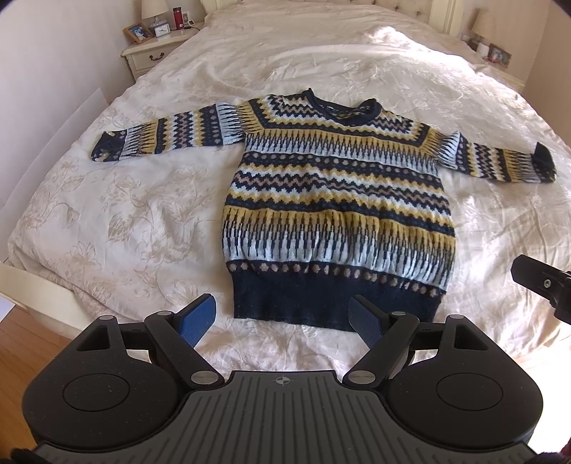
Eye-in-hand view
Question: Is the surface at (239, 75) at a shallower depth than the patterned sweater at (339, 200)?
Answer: nope

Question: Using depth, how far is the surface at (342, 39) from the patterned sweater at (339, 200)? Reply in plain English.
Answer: Close to 1.035 m.

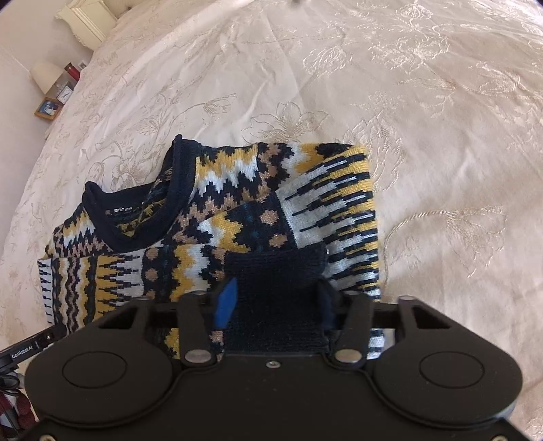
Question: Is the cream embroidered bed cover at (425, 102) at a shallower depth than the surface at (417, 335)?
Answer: nope

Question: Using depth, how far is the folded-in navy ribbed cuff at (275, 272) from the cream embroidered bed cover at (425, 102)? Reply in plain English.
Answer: Close to 0.167 m.

